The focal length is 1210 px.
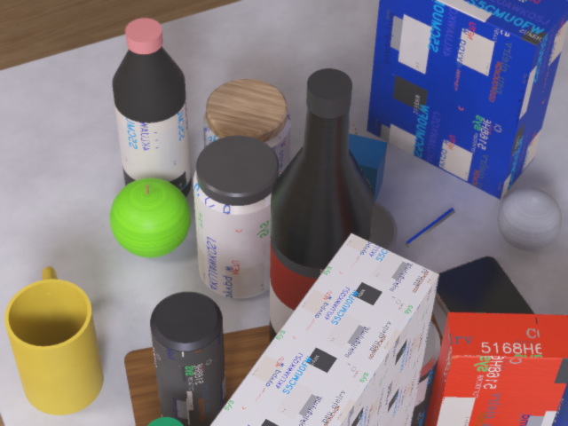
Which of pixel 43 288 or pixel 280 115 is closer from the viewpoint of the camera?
pixel 43 288

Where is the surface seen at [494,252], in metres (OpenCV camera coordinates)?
(0.191, 0.036, 1.092)

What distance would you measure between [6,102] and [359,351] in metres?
0.655

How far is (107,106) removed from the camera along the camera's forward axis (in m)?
1.203

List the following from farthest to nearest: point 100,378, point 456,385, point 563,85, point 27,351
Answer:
point 563,85
point 100,378
point 27,351
point 456,385

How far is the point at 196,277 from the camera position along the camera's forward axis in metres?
1.068

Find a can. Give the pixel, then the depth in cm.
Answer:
(189, 358), 86.9 cm

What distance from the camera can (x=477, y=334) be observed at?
830 mm

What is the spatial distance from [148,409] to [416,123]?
37.2cm

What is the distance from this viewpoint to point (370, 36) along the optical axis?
127.6cm

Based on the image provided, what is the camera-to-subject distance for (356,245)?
0.712m

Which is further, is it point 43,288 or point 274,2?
point 274,2

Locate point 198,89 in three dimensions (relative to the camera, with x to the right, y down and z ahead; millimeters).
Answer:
(-87, -125, 1222)

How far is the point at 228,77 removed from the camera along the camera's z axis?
1233 millimetres

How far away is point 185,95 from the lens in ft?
3.423

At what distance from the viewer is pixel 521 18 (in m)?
1.004

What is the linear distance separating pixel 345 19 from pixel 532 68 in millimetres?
331

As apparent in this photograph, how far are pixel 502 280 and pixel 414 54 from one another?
21.5 centimetres
